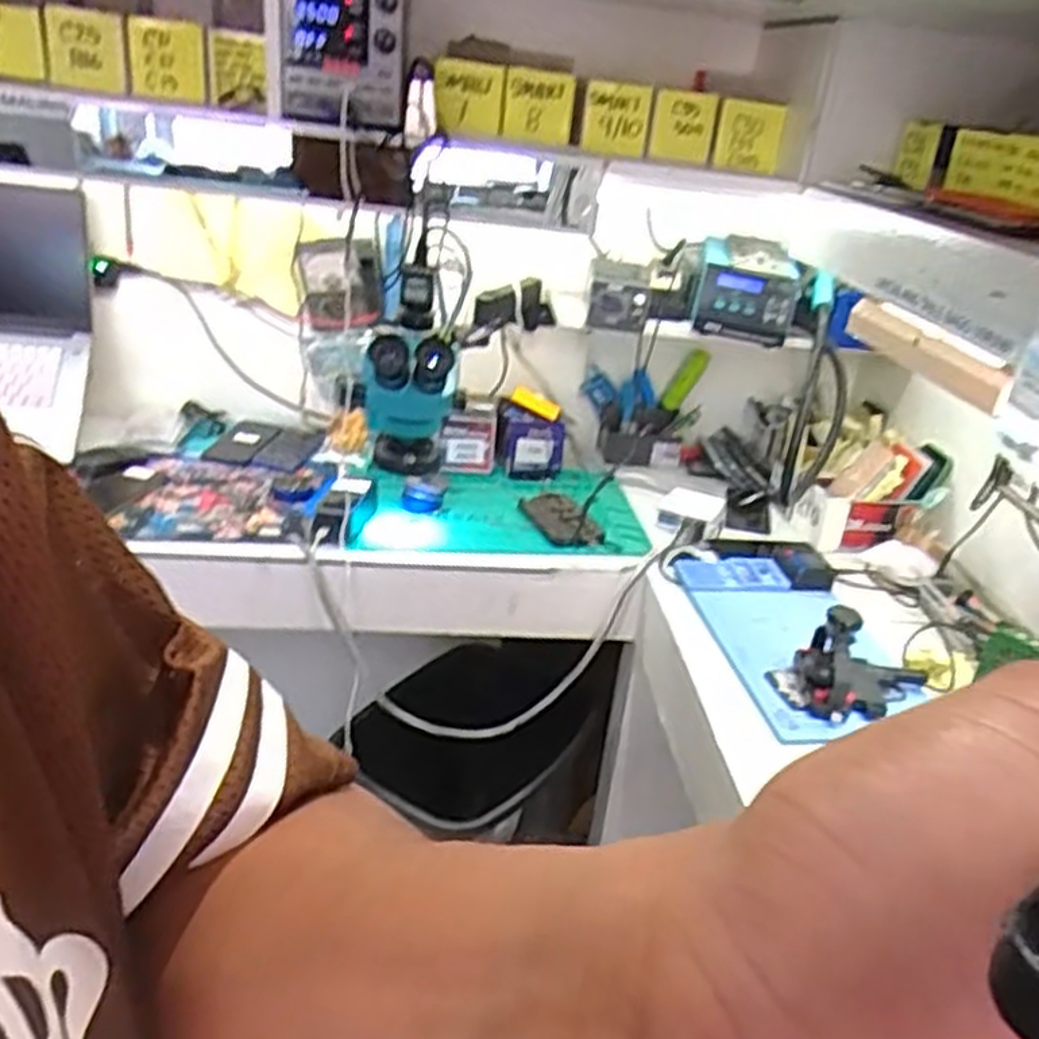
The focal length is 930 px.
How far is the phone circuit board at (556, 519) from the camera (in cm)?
143.1
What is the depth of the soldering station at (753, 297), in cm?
146.1
